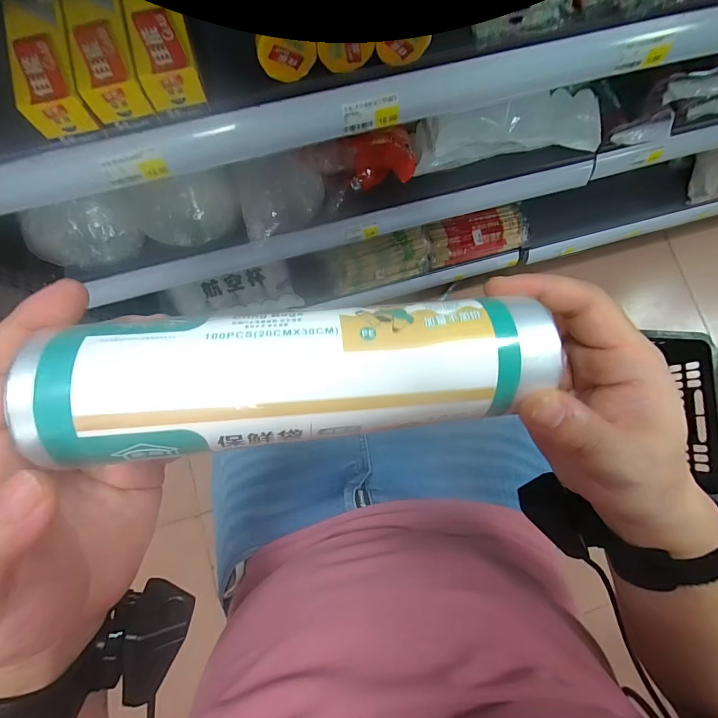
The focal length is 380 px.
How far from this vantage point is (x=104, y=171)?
1.213ft

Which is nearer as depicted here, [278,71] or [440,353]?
[440,353]

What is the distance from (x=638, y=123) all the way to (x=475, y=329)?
2.332 ft

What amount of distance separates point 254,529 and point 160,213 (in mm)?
446

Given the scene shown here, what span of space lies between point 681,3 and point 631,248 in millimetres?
973

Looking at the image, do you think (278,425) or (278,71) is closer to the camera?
(278,425)

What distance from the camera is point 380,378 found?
14.6 cm

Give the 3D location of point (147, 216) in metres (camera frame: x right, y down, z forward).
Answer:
(-0.299, -0.201, 0.536)

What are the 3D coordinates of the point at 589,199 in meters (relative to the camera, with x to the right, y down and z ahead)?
(0.681, -0.470, 1.122)

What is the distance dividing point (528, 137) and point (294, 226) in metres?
0.366

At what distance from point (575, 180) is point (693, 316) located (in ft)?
2.457

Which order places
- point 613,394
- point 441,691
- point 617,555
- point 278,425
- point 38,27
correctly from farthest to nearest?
point 38,27, point 617,555, point 441,691, point 613,394, point 278,425

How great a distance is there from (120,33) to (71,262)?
0.349 metres

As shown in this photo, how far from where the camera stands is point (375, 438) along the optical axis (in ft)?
1.569

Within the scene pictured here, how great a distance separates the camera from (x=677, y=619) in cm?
23.6

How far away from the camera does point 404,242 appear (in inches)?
33.39

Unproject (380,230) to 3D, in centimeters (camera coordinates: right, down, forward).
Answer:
(3.6, -21.8, 64.5)

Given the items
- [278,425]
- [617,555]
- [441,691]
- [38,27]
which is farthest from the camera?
[38,27]

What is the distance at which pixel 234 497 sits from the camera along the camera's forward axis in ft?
1.510

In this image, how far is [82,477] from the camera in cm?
17.5

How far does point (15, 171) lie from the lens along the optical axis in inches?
13.95

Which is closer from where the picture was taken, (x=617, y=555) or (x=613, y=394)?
(x=613, y=394)

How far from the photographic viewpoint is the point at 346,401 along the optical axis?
14.6 cm
